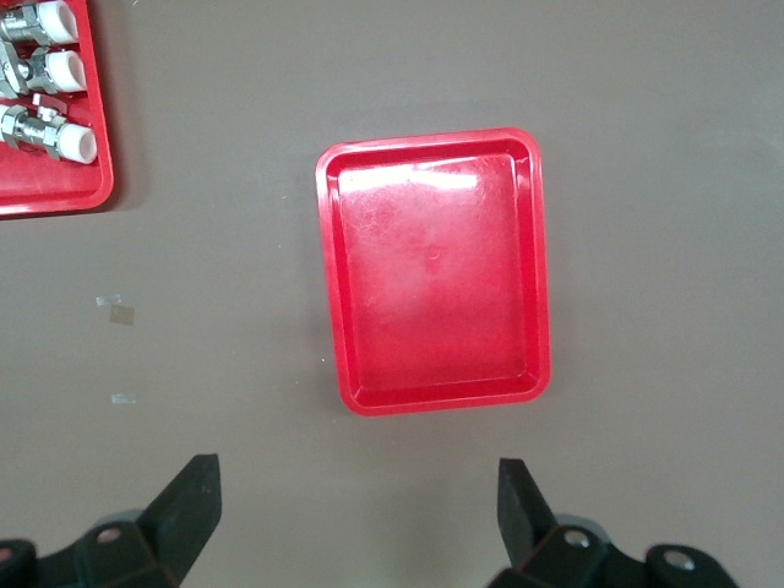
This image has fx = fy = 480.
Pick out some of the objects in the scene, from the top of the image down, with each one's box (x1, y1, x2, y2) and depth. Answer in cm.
- red plastic tray: [0, 0, 114, 217]; 57.1 cm
- metal valve: [0, 42, 86, 98]; 50.8 cm
- metal valve: [0, 94, 97, 164]; 51.9 cm
- red plastic tray: [316, 129, 550, 415]; 59.2 cm

